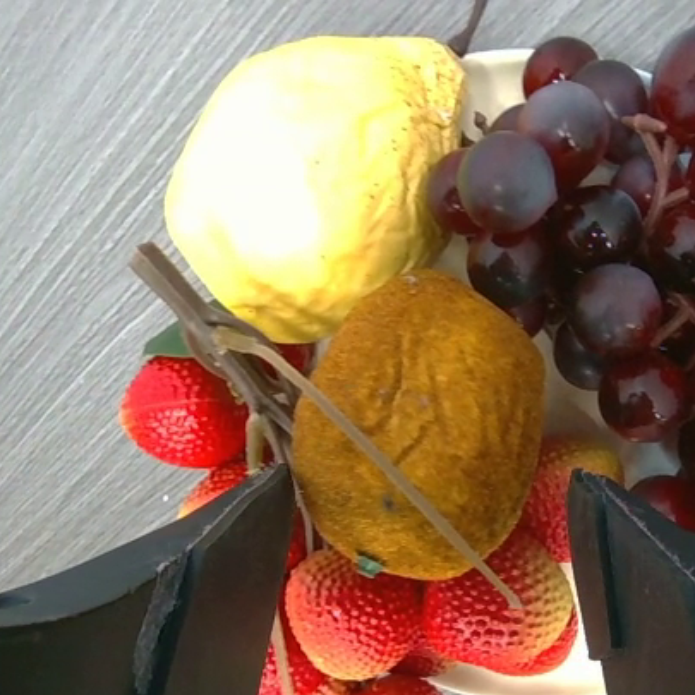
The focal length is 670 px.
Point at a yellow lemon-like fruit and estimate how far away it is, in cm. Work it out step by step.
Position in the image: (297, 213)
Edge pixels: (297, 342), (323, 36)
Apparent size = sqrt((323 - 297)^2 + (342 - 36)^2) = 307 px
Actual size: about 7.5 cm
Depth = focal length * actual size / apparent size = 670 * 7.5 / 307 = 16.4 cm
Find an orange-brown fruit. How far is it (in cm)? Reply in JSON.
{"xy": [428, 368], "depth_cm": 13.8}
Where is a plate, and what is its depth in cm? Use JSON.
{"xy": [572, 687], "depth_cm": 22.3}
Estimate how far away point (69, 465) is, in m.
0.306
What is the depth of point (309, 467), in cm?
14.0
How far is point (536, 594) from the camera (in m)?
0.159
